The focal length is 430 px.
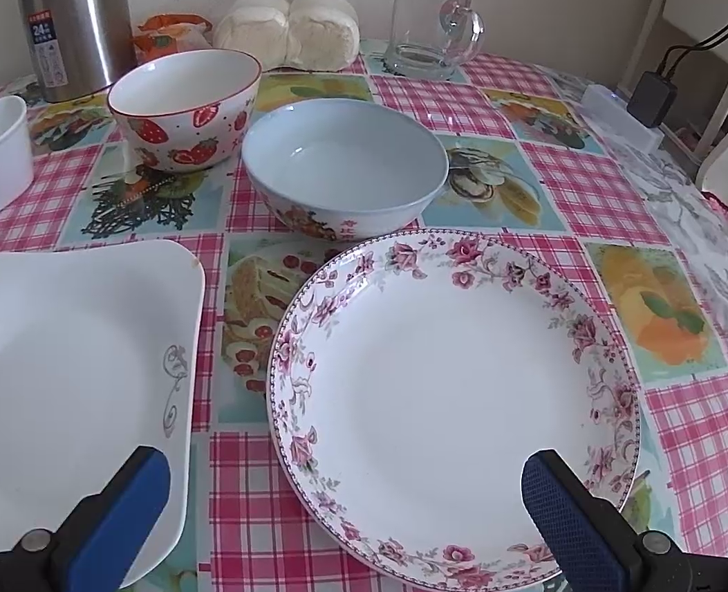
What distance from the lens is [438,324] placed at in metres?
0.221

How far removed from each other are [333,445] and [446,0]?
16.74 inches

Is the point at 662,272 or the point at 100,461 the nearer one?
the point at 100,461

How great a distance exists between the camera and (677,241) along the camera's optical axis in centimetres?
32.1

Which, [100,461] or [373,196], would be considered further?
[373,196]

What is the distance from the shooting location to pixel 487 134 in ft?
1.178

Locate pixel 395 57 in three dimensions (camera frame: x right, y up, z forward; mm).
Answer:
(38, 270, 426)

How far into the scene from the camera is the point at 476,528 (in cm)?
15.9

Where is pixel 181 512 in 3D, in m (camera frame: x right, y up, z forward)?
(-0.065, -0.076, 0.127)

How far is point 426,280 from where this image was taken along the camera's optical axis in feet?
0.760

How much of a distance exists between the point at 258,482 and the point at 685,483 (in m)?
0.242

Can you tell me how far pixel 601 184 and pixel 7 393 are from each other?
0.477 meters

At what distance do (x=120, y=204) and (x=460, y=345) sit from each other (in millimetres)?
241

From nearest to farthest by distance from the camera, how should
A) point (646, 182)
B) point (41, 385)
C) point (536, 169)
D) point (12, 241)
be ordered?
point (41, 385), point (12, 241), point (536, 169), point (646, 182)

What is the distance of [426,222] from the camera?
27.6 centimetres

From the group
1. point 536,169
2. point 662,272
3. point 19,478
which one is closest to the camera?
point 19,478

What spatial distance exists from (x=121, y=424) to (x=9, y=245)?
0.611 ft

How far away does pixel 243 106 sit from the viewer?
260 millimetres

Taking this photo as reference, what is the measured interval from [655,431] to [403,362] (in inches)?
6.41

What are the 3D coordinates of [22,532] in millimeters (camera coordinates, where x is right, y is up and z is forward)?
(-148, -100, 118)

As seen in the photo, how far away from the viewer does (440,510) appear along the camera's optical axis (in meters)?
0.165

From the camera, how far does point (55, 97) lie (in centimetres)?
34.9

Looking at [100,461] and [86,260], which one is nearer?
[100,461]
